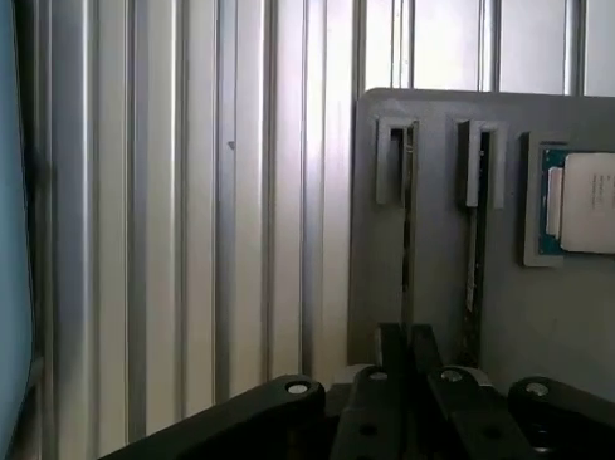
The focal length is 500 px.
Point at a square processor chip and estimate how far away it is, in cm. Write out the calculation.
Pixel: (600, 196)
Endpoints: (600, 253), (603, 153)
Apparent size = √((603 - 600)² + (253 - 153)²) = 100 px
Actual size ≈ 4.2 cm
Depth = focal length · actual size / apparent size = 500 · 4.2 / 100 = 21.0 cm
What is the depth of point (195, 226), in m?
0.226
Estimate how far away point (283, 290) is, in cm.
22.7
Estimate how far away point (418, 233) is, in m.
0.219
